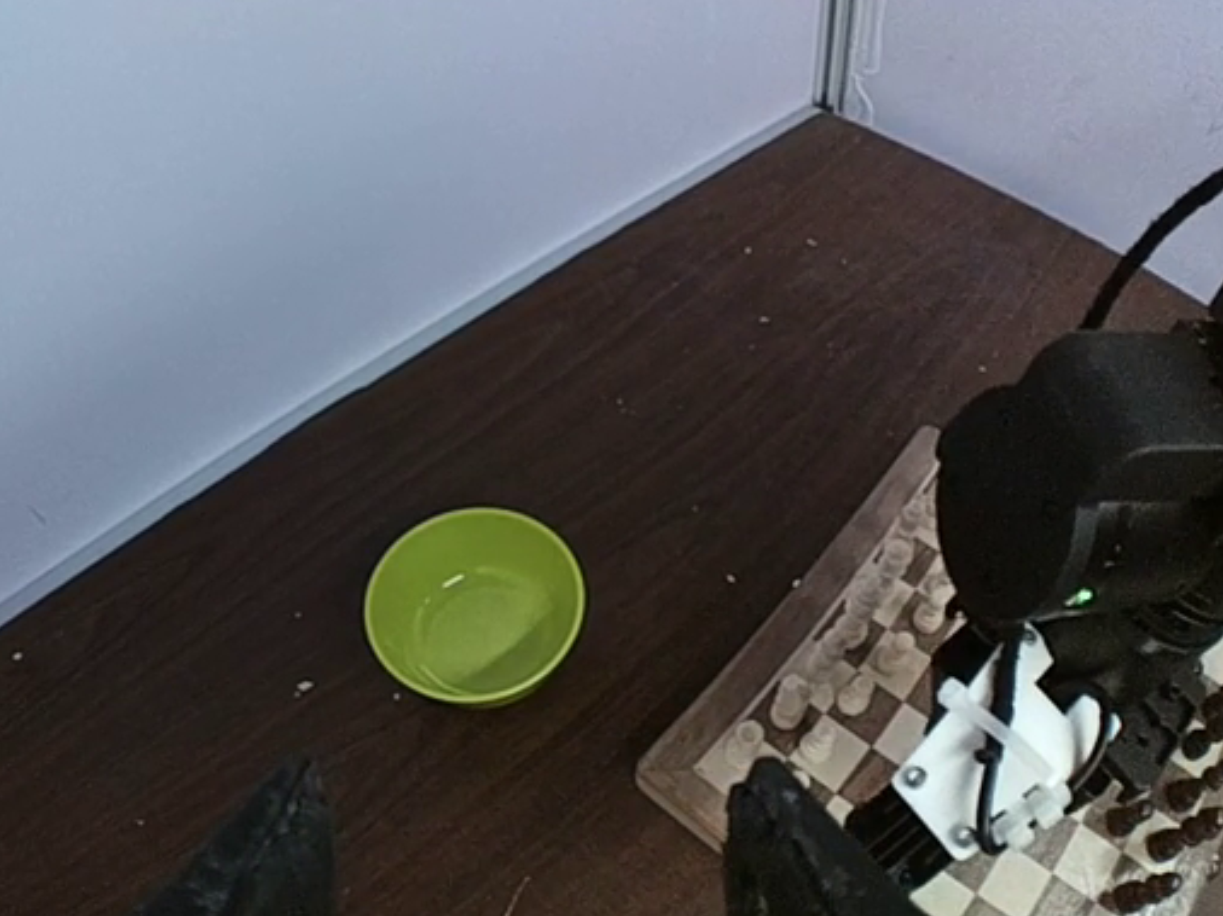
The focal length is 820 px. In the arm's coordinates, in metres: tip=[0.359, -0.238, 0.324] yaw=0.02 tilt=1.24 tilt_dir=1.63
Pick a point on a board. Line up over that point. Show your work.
Board: at (1045, 888)
Going straight down, the gripper lands: below the picture
Error right in the picture ≈ 0.213 m
Error up in the picture ≈ 0.007 m
Picture right, in the arm's axes = (cos(yaw), sin(yaw)) = (cos(0.02), sin(0.02)) = (1.000, 0.020)
Picture up, in the arm's axes = (-sin(yaw), cos(yaw)) = (-0.020, 1.000)
Move = error right × picture right + error up × picture up = 0.213 × (1.000, 0.020) + 0.007 × (-0.020, 1.000) = (0.213, 0.011) m
Goal = tip + move = (0.359, -0.238) + (0.213, 0.011) = (0.572, -0.227) m
Length of the move = √(0.213² + 0.011²) = 0.213 m
Already lined up (within 0.02 m)? 0.213 ≥ 0.02, so no
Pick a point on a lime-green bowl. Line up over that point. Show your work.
Lime-green bowl: at (477, 595)
Going straight down, the gripper lands: below the picture
Error right in the picture ≈ -0.060 m
Error up in the picture ≈ 0.208 m
Picture right, in the arm's axes = (cos(yaw), sin(yaw)) = (cos(0.02), sin(0.02)) = (1.000, 0.020)
Picture up, in the arm's axes = (-sin(yaw), cos(yaw)) = (-0.020, 1.000)
Move = error right × picture right + error up × picture up = -0.060 × (1.000, 0.020) + 0.208 × (-0.020, 1.000) = (-0.064, 0.207) m
Goal = tip + move = (0.359, -0.238) + (-0.064, 0.207) = (0.295, -0.031) m
Length of the move = √((-0.064)² + 0.207²) = 0.217 m
Already lined up (within 0.02 m)? 0.217 ≥ 0.02, so no
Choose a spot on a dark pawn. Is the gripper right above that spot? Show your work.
Dark pawn: at (1120, 820)
Going straight down, the gripper lands: below the picture
Error right in the picture ≈ 0.265 m
Error up in the picture ≈ 0.030 m
Picture right, in the arm's axes = (cos(yaw), sin(yaw)) = (cos(0.02), sin(0.02)) = (1.000, 0.020)
Picture up, in the arm's axes = (-sin(yaw), cos(yaw)) = (-0.020, 1.000)
Move = error right × picture right + error up × picture up = 0.265 × (1.000, 0.020) + 0.030 × (-0.020, 1.000) = (0.264, 0.035) m
Goal = tip + move = (0.359, -0.238) + (0.264, 0.035) = (0.623, -0.203) m
Length of the move = √(0.264² + 0.035²) = 0.266 m
Lined up (within 0.02 m)? 0.266 ≥ 0.02, so no
